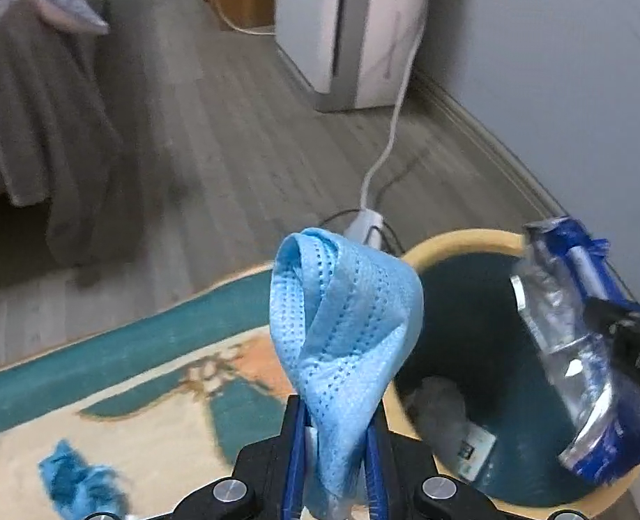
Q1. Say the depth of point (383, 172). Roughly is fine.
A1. About 84 centimetres

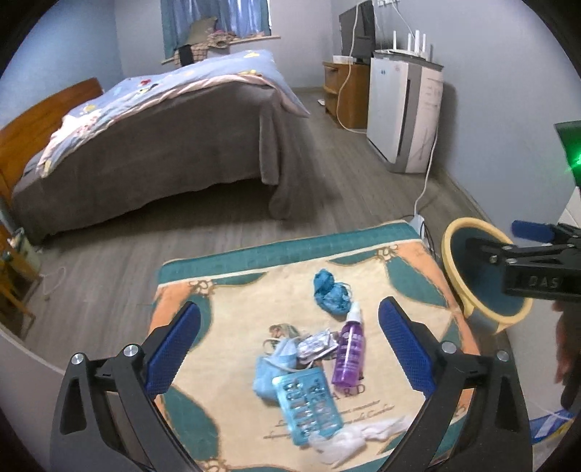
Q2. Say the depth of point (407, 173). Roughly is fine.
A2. About 101 centimetres

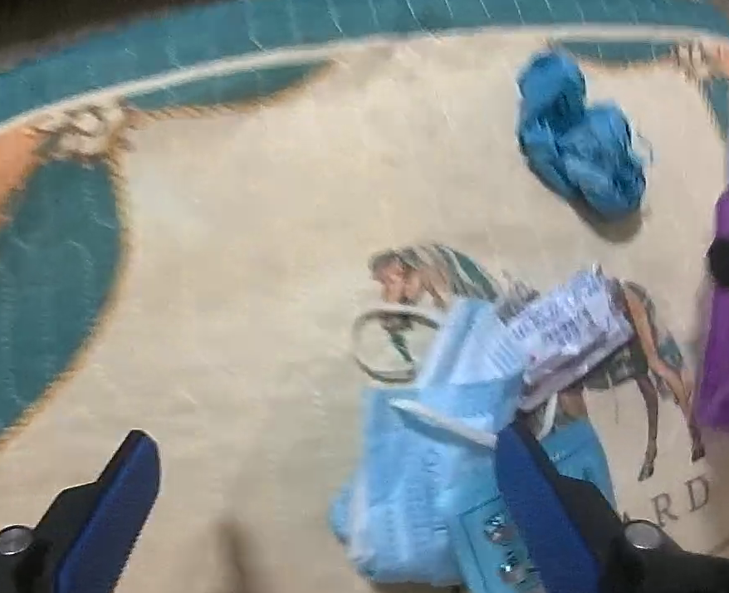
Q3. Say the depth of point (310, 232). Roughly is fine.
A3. About 19 centimetres

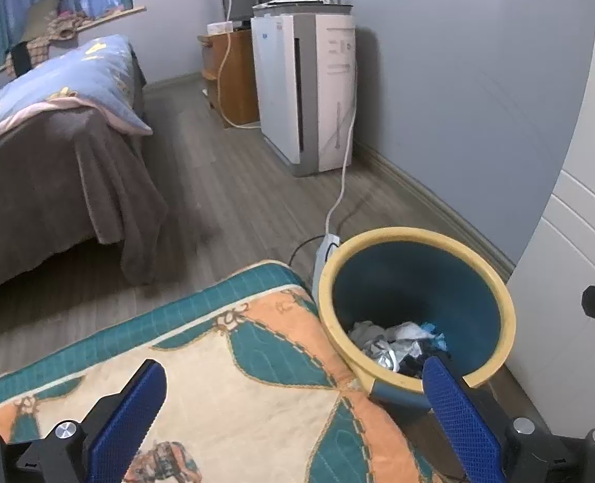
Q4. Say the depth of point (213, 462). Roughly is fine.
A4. About 26 centimetres

